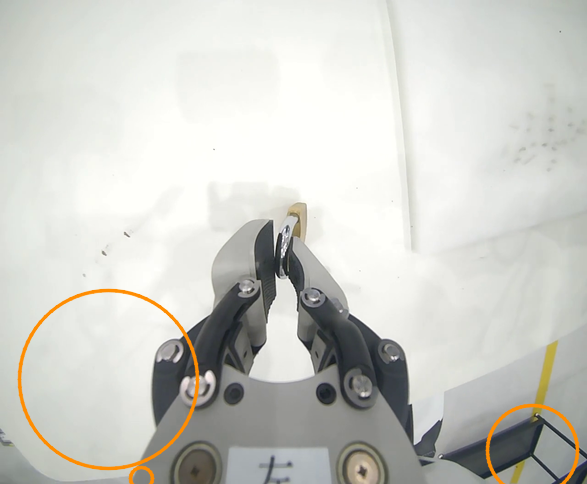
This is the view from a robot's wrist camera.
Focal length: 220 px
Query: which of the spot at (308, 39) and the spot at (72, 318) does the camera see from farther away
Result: the spot at (72, 318)
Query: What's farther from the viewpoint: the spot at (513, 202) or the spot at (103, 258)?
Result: the spot at (513, 202)
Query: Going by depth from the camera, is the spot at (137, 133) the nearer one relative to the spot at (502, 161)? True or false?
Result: true
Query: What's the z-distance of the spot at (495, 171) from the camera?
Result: about 0.180 metres
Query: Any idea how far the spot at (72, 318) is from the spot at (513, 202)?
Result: about 0.402 metres
